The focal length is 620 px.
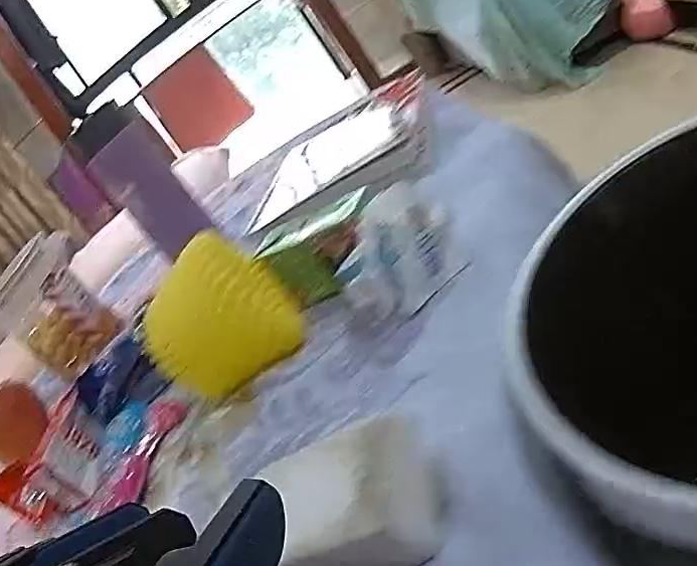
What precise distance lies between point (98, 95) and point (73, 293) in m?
3.677

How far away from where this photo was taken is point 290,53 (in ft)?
12.215

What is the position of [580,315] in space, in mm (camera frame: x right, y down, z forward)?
(92, 13, 236)

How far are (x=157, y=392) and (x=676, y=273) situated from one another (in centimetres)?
34.9

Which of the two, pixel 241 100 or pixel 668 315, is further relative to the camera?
pixel 241 100

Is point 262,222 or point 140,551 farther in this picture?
point 262,222

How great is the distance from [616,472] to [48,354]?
56.5 centimetres

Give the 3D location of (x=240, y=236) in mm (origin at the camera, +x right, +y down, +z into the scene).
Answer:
(-106, -45, 603)

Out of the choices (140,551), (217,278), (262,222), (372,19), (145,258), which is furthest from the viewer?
(372,19)

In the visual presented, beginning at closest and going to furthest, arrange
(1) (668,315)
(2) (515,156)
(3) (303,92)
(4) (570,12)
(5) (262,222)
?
(1) (668,315), (2) (515,156), (5) (262,222), (4) (570,12), (3) (303,92)

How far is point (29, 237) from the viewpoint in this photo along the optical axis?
2602mm

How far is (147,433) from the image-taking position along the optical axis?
0.380 m

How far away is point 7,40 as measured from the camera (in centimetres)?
242.3

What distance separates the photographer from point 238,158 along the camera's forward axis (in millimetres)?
3282

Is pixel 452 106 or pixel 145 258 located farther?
pixel 145 258

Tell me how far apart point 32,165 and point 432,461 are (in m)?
3.043

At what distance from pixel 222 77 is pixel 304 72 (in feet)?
1.712

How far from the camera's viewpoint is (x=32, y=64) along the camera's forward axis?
100.57 inches

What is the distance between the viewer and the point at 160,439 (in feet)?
1.244

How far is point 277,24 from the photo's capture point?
365.9cm

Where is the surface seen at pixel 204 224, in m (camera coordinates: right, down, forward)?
(-0.137, -0.055, 0.575)

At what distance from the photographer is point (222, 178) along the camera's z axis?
2247 millimetres

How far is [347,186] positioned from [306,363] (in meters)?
0.167
